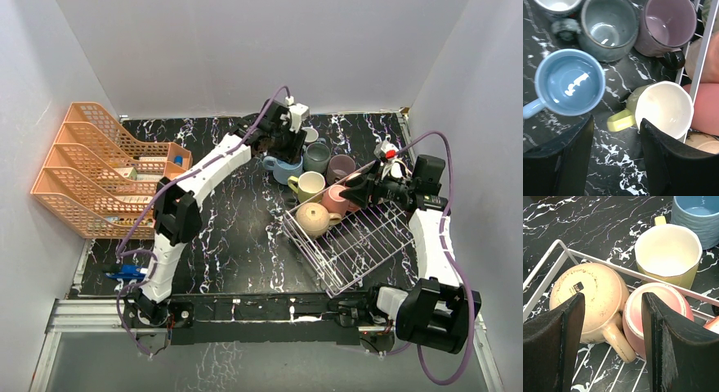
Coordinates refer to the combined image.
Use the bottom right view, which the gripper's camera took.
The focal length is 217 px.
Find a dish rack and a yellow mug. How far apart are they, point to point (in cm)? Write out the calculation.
Dish rack: at (602, 261), depth ≈ 28.6 cm
Yellow mug: at (668, 253), depth ≈ 28.2 cm
Gap across the image ≈ 8.7 cm
Depth gap = 28.6 − 28.2 = 0.4 cm
Total distance = √(gap across the image² + depth gap²) = √(8.7² + 0.4²) = 8.7 cm
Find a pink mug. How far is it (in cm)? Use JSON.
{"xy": [633, 321], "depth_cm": 20.1}
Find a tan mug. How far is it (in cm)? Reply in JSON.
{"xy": [589, 297], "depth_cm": 23.7}
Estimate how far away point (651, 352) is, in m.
0.104
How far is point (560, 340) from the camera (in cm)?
9.6
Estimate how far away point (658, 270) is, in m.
0.264
